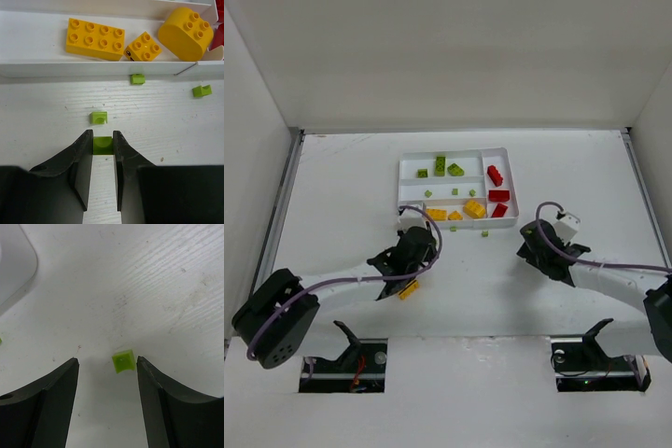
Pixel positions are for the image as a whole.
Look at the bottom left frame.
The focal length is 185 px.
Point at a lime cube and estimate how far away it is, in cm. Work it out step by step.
Location: (124, 361)
Opposite edges: (114, 364), (134, 359)
Apparent span = sqrt((134 - 114)**2 + (364 - 359)**2) = 21 px
True span ~ 2.0 cm
Distance from the camera = focal length * true span / apparent span = 185 * 2.0 / 21 = 17.6 cm
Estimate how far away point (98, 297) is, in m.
0.165
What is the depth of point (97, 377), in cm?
17.9
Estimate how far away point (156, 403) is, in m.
0.079
